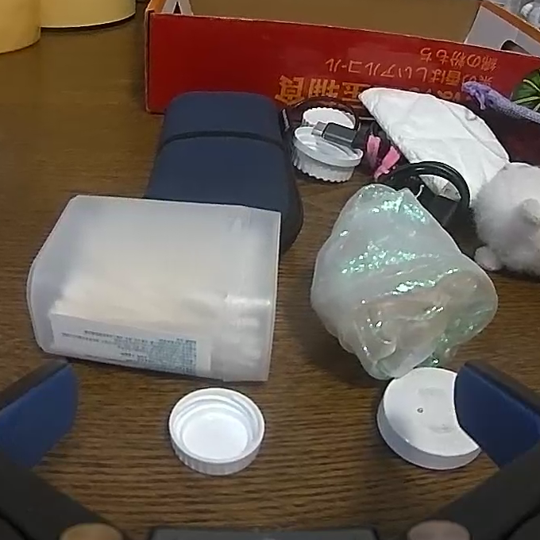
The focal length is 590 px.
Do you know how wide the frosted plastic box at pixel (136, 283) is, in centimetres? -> 8.3 cm
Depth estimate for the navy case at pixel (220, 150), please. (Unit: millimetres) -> 293 mm
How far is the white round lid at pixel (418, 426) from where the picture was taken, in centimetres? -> 18.5 cm
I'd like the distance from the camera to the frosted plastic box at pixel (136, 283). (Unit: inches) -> 7.5 in
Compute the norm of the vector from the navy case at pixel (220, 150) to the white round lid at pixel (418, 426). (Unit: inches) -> 6.5 in
